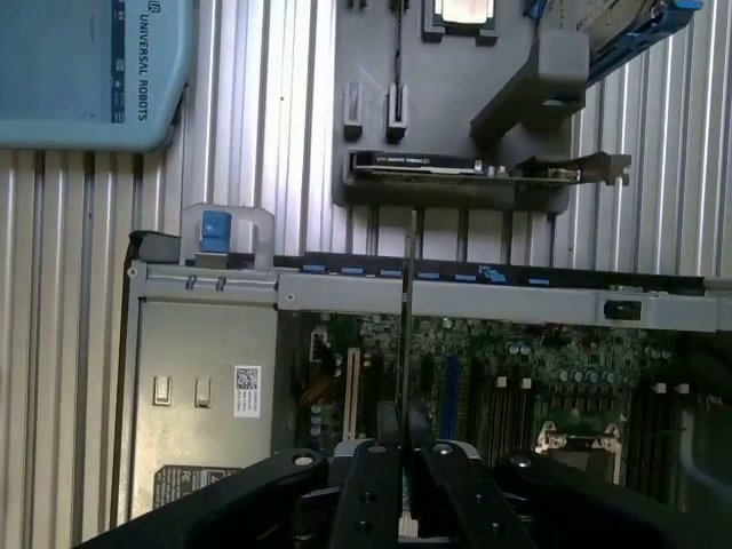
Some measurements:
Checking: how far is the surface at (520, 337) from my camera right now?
approx. 378 mm
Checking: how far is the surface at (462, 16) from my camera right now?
approx. 370 mm
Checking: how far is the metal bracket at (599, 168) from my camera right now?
approx. 286 mm
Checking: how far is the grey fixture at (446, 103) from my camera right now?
approx. 384 mm
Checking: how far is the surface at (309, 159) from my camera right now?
approx. 385 mm
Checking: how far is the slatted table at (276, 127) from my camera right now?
approx. 383 mm
